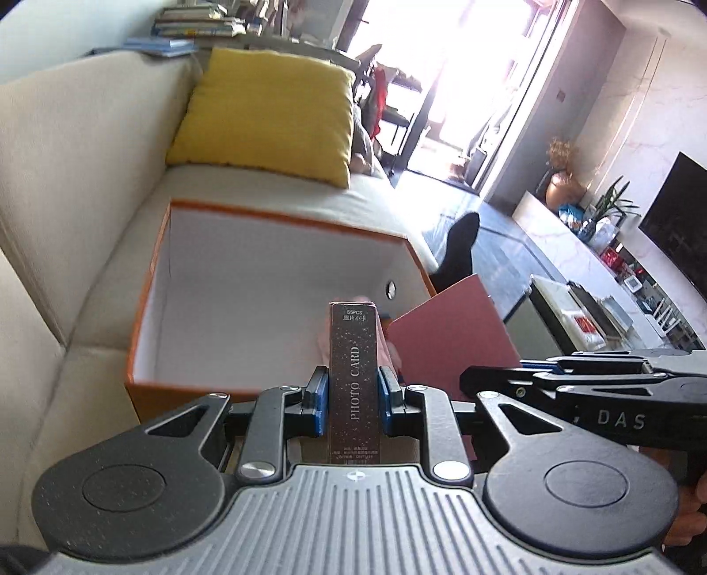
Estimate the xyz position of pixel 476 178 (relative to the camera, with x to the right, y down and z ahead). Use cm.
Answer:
(110.2, -116.2, 288.9)

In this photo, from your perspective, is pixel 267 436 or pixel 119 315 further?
pixel 119 315

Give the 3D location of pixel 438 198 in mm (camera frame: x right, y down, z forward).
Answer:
(589, -774, 2412)

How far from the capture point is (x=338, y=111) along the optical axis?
75.7 centimetres

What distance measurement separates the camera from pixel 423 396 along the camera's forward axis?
98 mm

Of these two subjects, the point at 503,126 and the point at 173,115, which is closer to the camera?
the point at 173,115

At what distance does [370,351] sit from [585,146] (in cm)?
314.8

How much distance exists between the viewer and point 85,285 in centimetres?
33.6

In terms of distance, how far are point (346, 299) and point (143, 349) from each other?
0.939 feet

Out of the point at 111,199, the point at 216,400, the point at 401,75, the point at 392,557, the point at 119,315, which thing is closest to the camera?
the point at 392,557

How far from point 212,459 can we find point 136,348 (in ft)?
0.56

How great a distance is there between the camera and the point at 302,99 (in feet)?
2.33

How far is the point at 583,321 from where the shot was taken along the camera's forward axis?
2.387 feet

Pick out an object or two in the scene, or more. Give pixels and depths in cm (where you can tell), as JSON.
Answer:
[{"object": "dark photo card box", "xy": [353, 376], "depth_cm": 13.5}, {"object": "sofa", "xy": [75, 168]}, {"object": "orange box", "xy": [283, 221], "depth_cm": 33.8}, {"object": "pink flat case", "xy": [450, 341]}]

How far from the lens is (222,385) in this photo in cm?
30.1

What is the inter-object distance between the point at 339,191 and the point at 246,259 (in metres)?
0.43

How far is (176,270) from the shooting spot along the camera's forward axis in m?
0.34

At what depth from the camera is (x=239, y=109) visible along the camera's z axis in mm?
653
